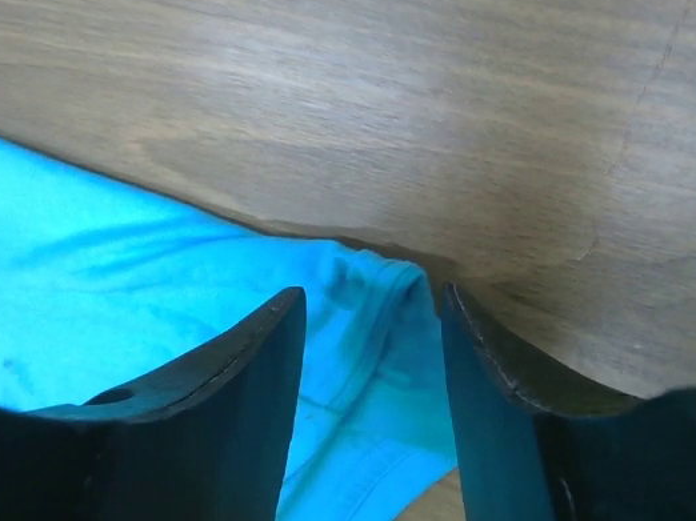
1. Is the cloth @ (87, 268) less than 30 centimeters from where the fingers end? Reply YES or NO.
YES
